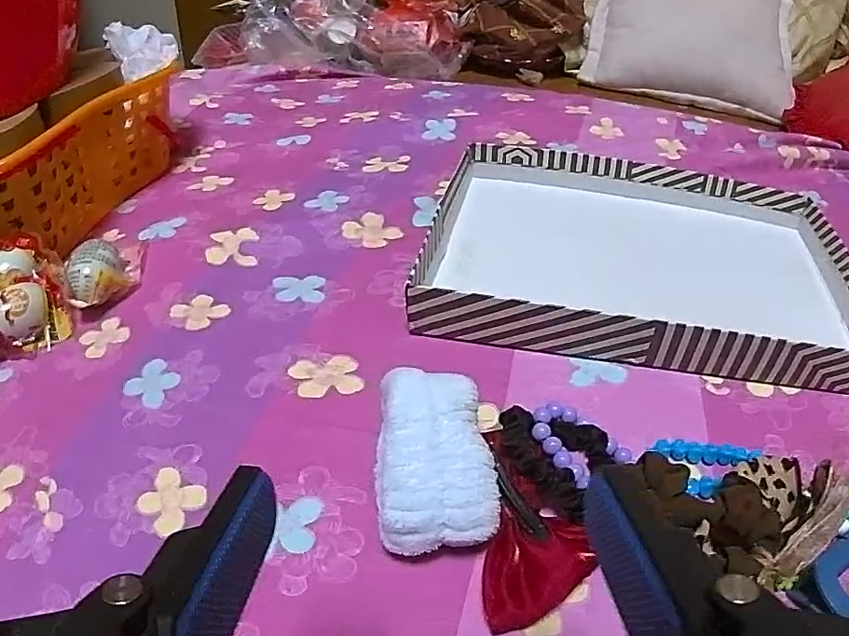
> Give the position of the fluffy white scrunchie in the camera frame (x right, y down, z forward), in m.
[0.001, 0.059, 0.226]
